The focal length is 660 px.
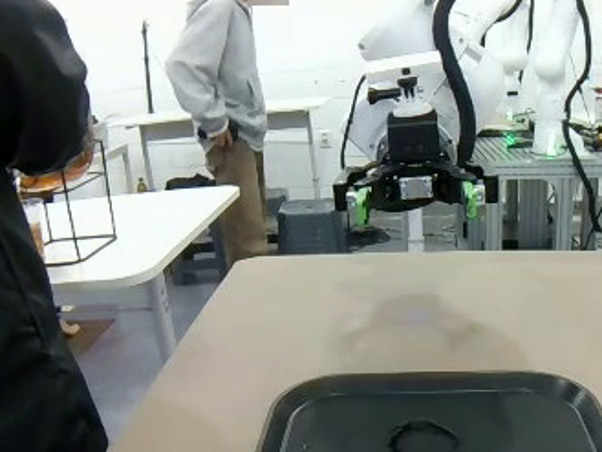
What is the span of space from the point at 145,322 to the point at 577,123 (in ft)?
7.18

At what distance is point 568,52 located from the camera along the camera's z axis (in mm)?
2251

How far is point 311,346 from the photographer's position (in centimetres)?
65.8

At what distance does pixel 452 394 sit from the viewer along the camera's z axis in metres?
0.54

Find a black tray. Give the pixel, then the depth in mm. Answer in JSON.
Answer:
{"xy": [526, 418], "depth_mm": 490}

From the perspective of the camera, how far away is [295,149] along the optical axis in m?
3.76

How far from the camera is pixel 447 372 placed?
1.811 ft

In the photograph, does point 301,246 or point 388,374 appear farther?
point 301,246

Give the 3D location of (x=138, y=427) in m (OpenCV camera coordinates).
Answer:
(-0.143, 0.168, 0.539)

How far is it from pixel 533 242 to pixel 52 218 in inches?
78.66

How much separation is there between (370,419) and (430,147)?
28.0 centimetres

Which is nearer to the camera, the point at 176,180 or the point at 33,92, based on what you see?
the point at 33,92

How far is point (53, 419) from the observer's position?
0.52 m

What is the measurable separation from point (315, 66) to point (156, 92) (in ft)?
3.46

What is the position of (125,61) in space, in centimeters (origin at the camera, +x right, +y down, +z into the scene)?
(-115.9, -109.5, 418.9)

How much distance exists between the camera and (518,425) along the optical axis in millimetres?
480

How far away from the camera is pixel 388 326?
686 mm

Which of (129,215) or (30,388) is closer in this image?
(30,388)
